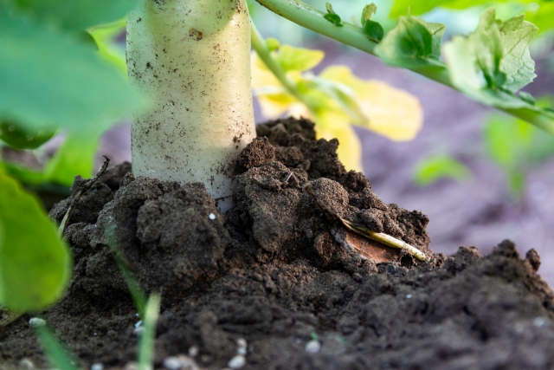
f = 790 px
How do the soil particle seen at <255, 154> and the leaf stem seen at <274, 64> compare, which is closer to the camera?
The soil particle
